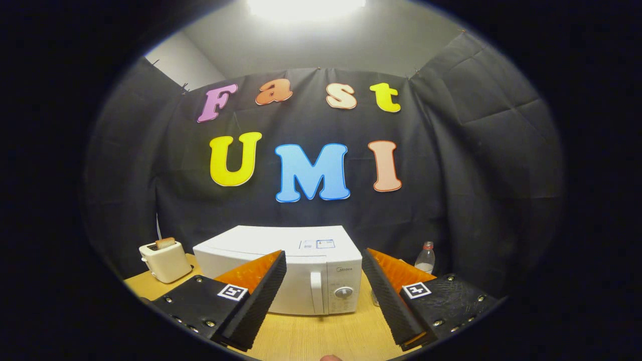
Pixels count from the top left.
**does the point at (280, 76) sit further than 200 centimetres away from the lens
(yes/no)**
no

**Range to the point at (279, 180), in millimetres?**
738 millimetres

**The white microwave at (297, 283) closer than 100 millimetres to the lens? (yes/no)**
no

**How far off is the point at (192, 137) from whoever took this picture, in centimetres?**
69.2 centimetres

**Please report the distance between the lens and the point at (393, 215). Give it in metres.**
0.737 metres

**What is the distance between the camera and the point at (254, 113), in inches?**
30.0 inches

